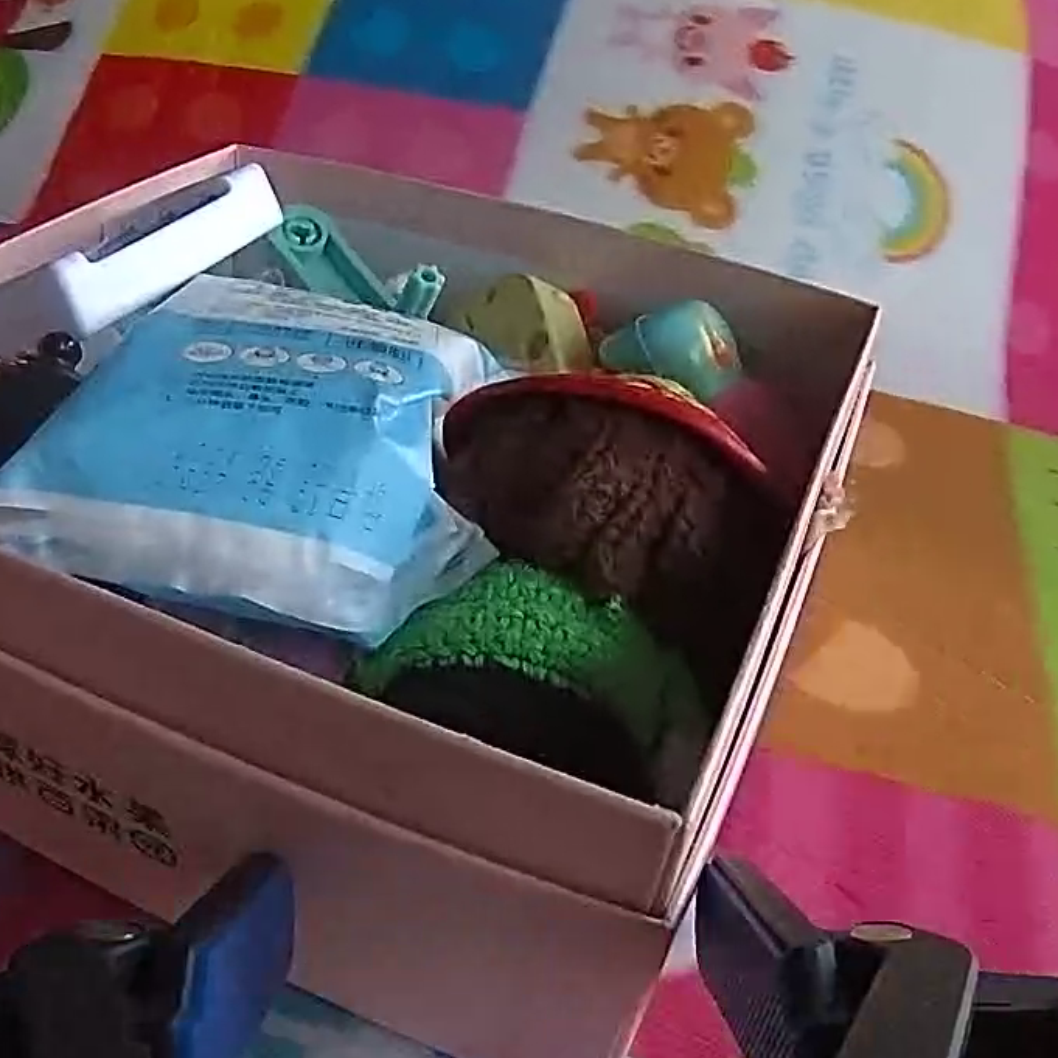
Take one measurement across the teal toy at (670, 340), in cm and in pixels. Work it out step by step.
True size ≈ 3.0 cm
Edge pixels: (628, 324), (740, 367)
Size in the image = √((740 − 628)² + (367 − 324)²) = 120 px
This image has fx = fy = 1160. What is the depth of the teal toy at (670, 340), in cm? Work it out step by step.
Distance = focal length × true size / size in the image = 1160 × 3.0 / 120 = 29.0 cm
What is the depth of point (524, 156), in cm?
42.8
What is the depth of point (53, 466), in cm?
19.9
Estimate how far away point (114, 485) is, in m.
0.19
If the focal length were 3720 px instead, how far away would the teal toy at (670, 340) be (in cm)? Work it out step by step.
Distance = focal length × true size / size in the image = 3720 × 3.0 / 120 = 93.0 cm
